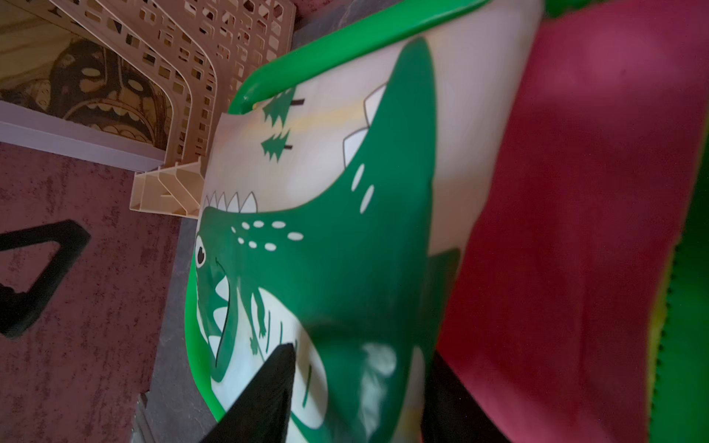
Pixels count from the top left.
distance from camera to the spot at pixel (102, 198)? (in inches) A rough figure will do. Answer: around 20 inches
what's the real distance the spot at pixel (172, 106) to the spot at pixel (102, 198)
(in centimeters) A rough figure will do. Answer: around 28 centimeters
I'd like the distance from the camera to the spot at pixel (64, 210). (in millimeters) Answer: around 478 millimeters
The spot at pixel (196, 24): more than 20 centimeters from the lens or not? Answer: yes
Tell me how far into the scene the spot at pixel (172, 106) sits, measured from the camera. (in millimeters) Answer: around 409 millimeters
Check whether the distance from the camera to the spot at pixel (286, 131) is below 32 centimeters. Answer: yes
